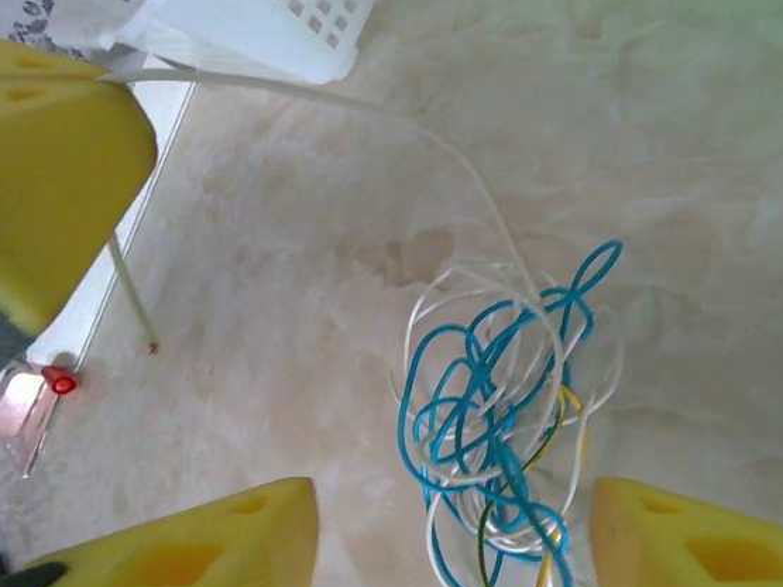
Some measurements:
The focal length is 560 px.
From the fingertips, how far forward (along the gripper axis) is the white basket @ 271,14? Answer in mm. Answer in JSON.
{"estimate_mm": 220}
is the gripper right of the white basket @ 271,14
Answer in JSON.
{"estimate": true}
